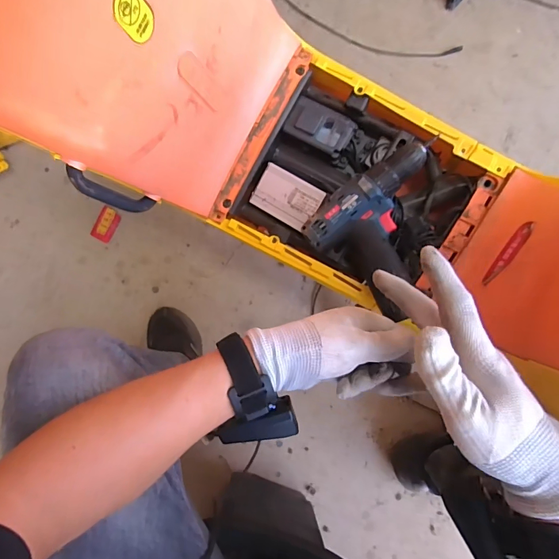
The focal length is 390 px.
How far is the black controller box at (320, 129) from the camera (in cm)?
56.8
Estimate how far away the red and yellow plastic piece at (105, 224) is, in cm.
83.7
